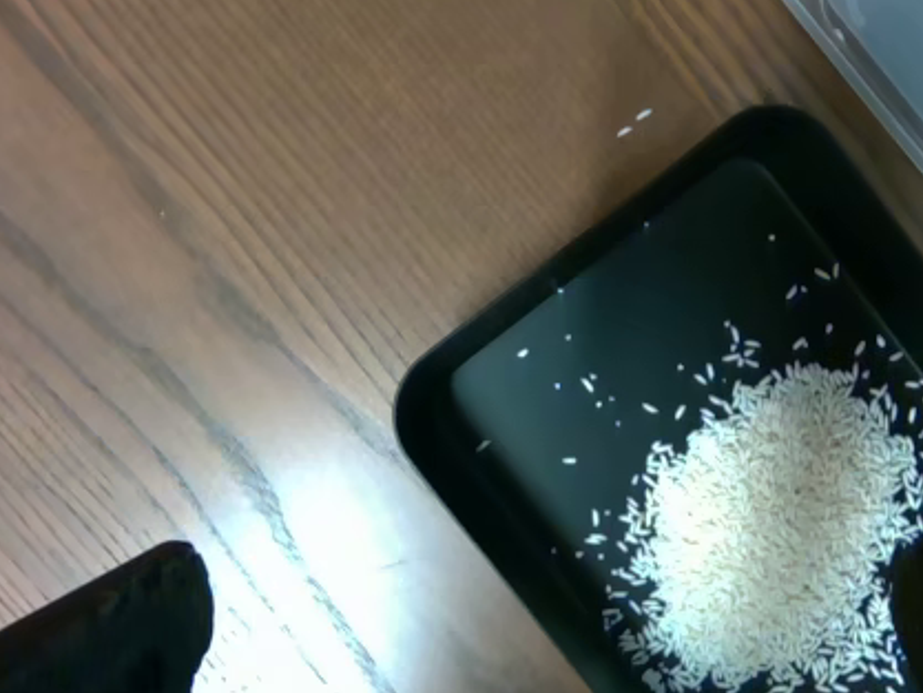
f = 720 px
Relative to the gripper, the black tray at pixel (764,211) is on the right.
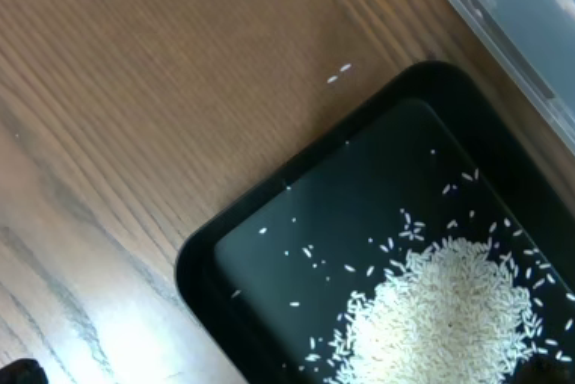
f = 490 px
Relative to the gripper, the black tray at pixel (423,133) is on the right.
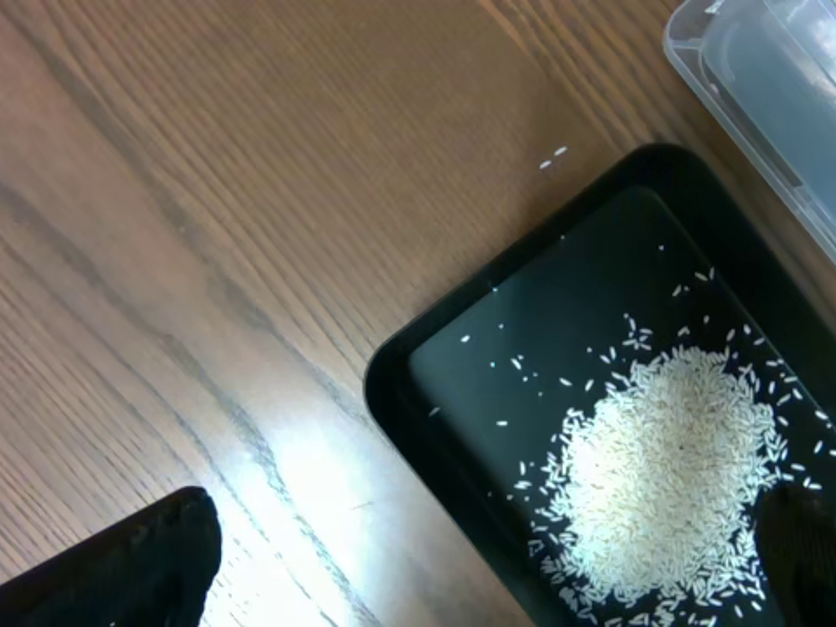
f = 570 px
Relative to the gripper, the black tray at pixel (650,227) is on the right.
